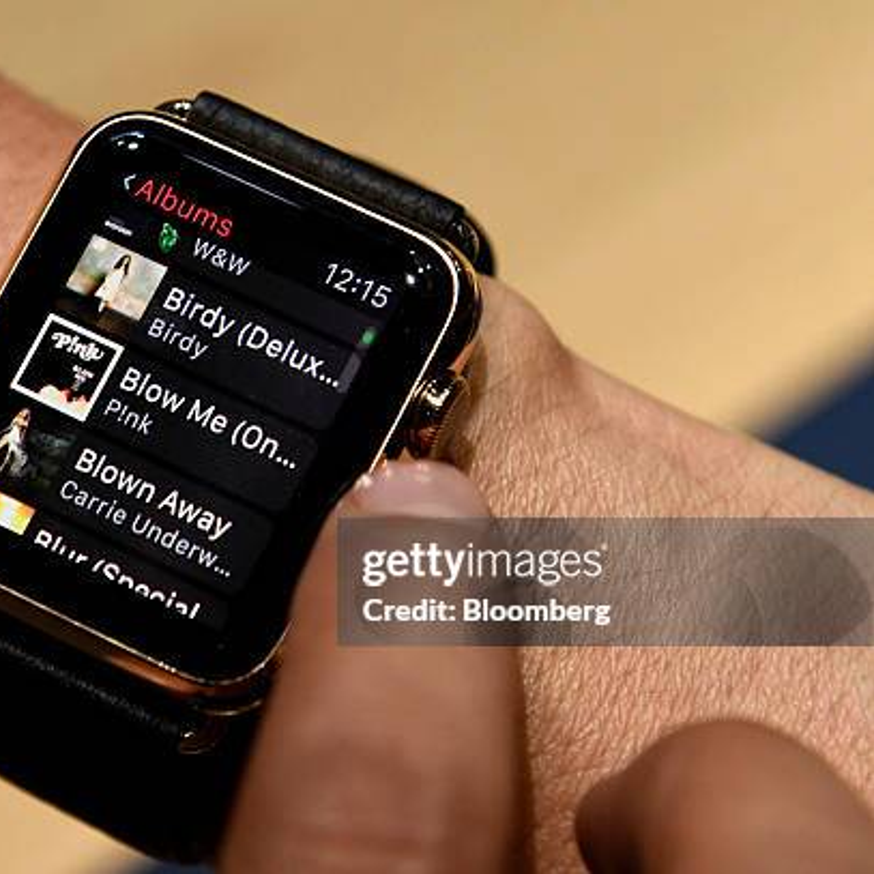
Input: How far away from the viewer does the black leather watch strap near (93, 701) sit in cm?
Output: 21.1
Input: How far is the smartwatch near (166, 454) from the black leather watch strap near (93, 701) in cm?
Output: 2.1
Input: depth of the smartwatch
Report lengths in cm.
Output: 21.0
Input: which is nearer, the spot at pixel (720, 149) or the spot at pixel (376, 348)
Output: spot at pixel (376, 348)
